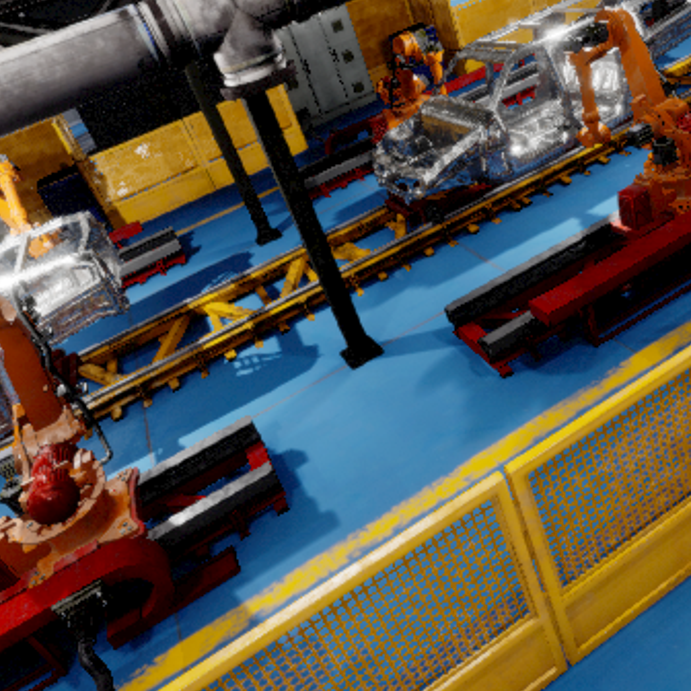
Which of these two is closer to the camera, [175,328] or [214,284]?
[175,328]

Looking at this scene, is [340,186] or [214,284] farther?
[340,186]

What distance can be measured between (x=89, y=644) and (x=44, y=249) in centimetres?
644

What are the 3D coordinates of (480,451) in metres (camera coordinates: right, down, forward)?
(1.06, 0.78, 5.20)

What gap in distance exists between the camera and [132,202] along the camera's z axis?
12.5 meters

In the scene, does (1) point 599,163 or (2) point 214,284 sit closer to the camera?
(1) point 599,163

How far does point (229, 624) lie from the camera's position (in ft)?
16.0

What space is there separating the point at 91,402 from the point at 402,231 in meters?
4.04

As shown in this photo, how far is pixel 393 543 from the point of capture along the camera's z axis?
115 inches

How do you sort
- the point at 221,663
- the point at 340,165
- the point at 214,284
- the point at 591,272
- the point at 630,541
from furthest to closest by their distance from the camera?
the point at 340,165
the point at 214,284
the point at 591,272
the point at 630,541
the point at 221,663

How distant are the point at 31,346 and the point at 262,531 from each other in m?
2.17

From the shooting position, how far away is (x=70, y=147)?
1228 cm

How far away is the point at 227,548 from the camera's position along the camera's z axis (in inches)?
211

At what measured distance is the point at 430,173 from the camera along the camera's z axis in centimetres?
737

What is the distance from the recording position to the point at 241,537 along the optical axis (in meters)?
5.44

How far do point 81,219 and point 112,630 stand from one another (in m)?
4.44

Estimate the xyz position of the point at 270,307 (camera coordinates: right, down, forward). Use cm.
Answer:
(-83, -49, 769)

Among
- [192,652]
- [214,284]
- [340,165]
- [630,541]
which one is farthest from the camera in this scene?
[340,165]

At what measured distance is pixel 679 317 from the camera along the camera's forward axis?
5.49 metres

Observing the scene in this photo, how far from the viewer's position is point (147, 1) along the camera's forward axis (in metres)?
4.29

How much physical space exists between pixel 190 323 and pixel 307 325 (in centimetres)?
187

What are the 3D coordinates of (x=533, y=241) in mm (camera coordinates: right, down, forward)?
(2175, -1217, 7291)

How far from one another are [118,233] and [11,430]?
4406 mm
